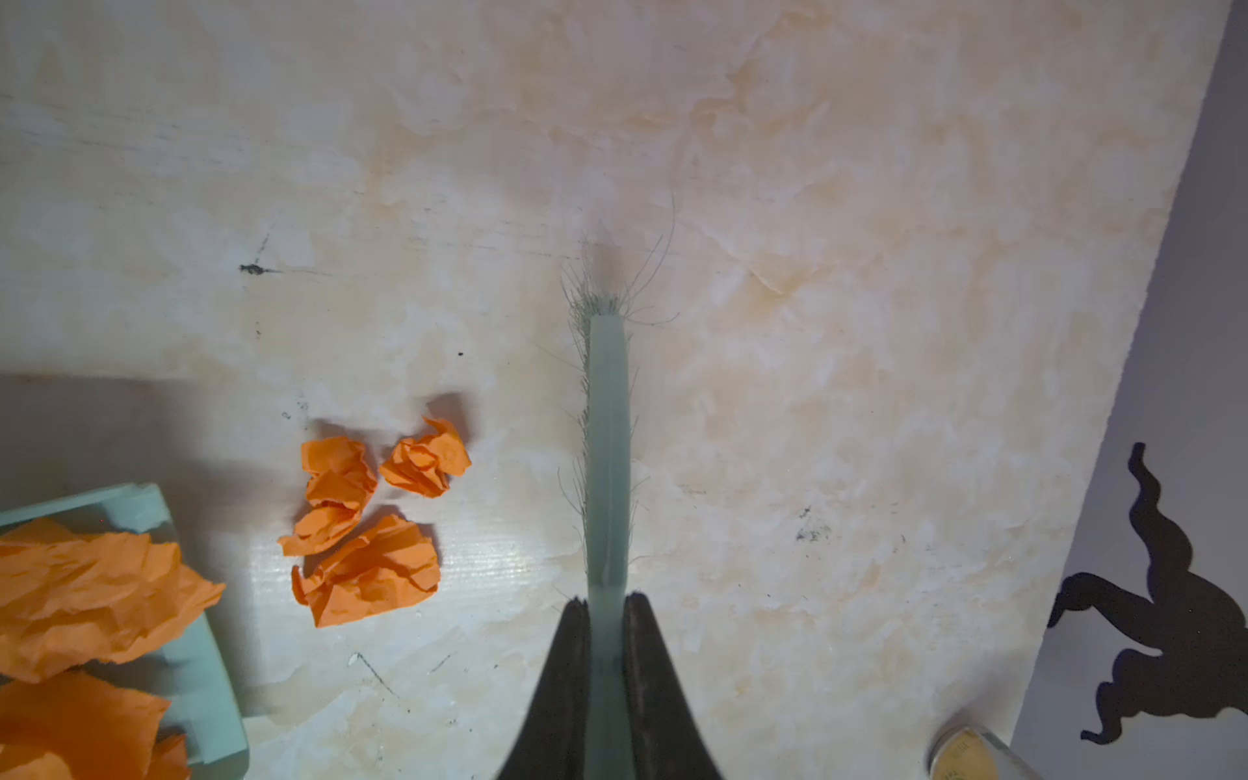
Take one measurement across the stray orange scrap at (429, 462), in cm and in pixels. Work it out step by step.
Real size ≈ 2.7 cm
Edge pixels: (406, 438), (448, 481)
Apparent size = √((448 - 406)² + (481 - 438)²) = 60 px
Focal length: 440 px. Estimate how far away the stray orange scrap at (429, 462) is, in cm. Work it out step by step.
Depth = focal length · real size / apparent size = 440 · 2.7 / 60 = 19.8 cm
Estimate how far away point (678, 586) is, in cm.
26.3
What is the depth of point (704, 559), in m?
0.264
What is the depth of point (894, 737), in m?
0.341
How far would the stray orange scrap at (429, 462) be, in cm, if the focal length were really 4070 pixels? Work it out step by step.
Depth = focal length · real size / apparent size = 4070 · 2.7 / 60 = 183.2 cm
